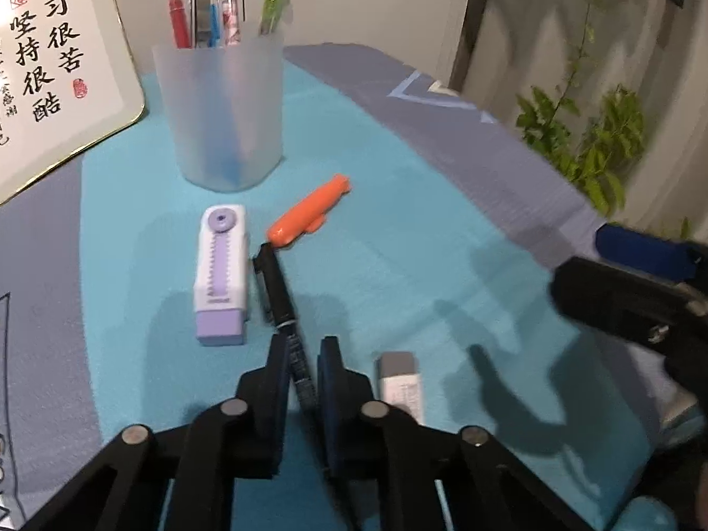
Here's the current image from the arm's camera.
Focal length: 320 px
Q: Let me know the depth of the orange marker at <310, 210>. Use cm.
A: 17.7 cm.
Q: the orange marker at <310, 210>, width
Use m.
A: 0.018 m.
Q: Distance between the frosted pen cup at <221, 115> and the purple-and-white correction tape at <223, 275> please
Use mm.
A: 86 mm.
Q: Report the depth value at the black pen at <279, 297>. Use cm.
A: 14.5 cm.
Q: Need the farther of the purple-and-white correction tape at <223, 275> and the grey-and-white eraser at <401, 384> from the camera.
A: The purple-and-white correction tape.
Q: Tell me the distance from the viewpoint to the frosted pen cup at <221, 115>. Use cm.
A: 15.6 cm.
